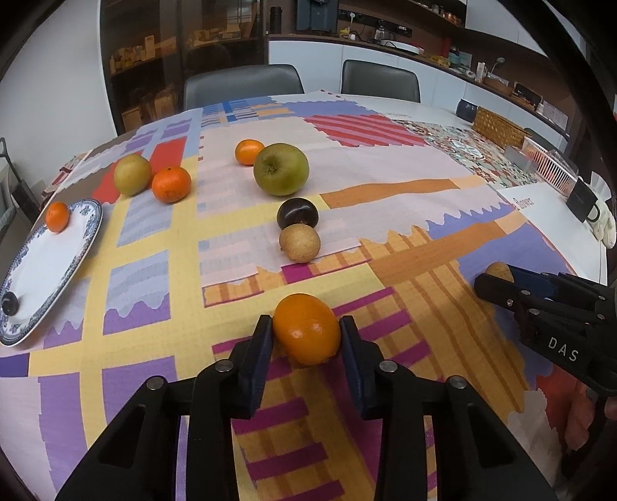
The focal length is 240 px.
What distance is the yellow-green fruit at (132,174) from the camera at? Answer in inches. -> 7.8 in
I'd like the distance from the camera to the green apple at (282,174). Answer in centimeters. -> 18.4 cm
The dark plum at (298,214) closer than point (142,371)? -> no
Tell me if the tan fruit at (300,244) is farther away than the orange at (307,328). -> yes
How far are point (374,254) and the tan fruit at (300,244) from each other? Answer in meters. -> 0.059 m
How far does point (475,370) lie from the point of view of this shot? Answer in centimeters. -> 11.1 cm
